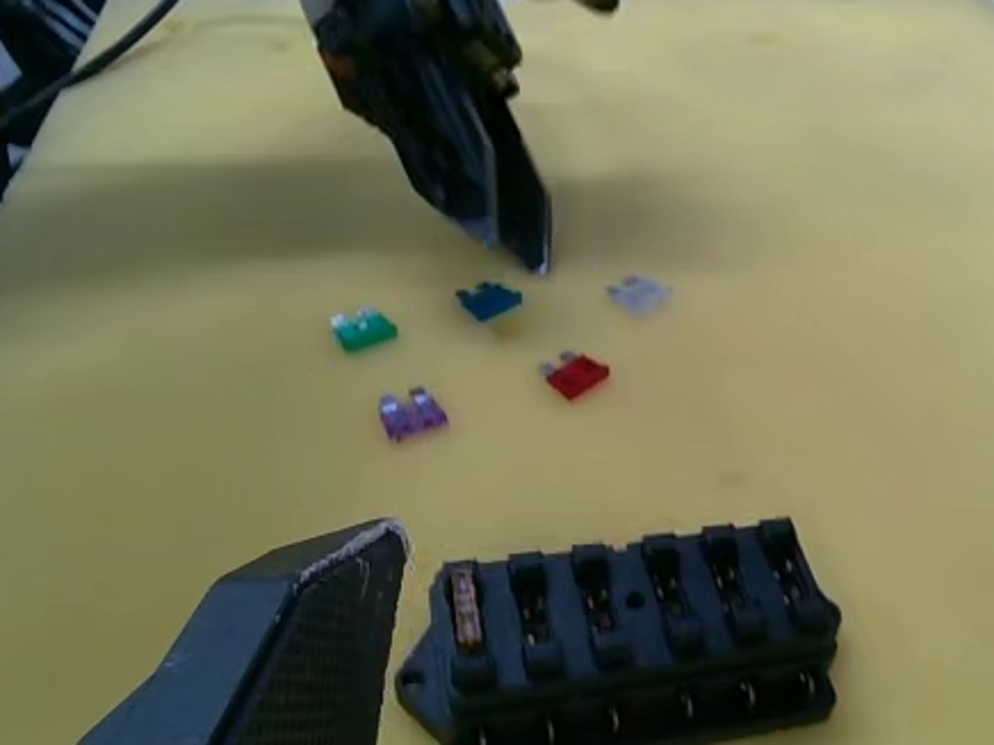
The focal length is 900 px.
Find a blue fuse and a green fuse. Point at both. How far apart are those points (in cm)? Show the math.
Blue fuse: at (489, 299), depth: about 32.5 cm
Green fuse: at (363, 329), depth: about 30.4 cm
Gap across the image: about 4.2 cm
Depth gap = 32.5 - 30.4 = 2.1 cm
Distance = sqrt(gap across the image^2 + depth gap^2) = sqrt(4.2^2 + 2.1^2) = 4.7 cm
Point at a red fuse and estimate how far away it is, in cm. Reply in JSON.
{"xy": [571, 374], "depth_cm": 30.5}
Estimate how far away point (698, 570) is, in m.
0.23
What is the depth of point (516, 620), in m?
0.21
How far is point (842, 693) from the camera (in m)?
0.24
